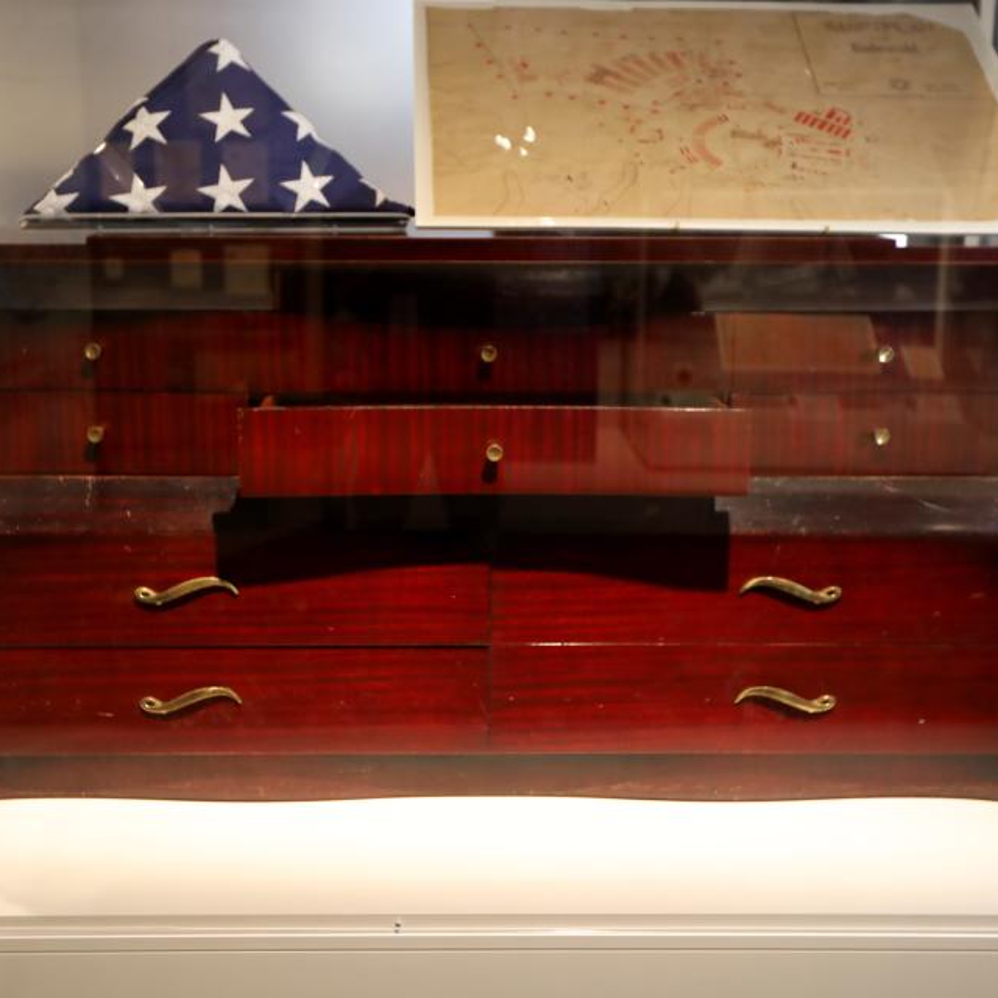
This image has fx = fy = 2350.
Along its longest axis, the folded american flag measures 50 centimeters.
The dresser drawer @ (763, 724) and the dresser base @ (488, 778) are 38 centimeters apart.
